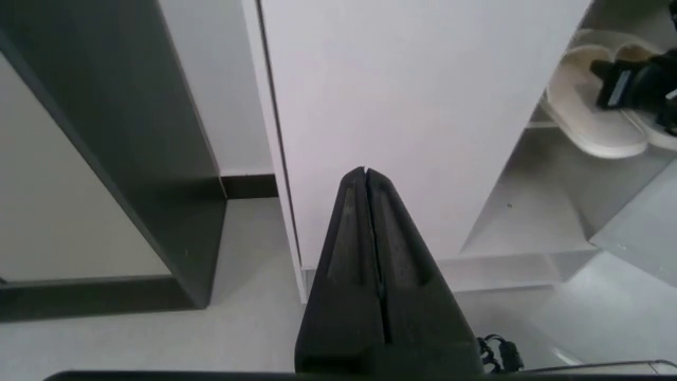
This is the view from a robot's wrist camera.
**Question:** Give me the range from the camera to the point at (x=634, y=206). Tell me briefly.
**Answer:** The camera depth at the point at (x=634, y=206) is 19.0 inches.

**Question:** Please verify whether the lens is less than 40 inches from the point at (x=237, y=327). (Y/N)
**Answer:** Y

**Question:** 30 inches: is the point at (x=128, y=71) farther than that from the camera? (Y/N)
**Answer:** N

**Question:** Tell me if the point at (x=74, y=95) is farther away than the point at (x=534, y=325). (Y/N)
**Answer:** N

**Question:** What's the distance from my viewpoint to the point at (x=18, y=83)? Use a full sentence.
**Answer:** Seen from the camera, the point at (x=18, y=83) lies at a depth of 11.0 inches.

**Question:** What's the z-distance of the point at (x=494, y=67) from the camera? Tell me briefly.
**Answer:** The camera depth at the point at (x=494, y=67) is 11.9 inches.

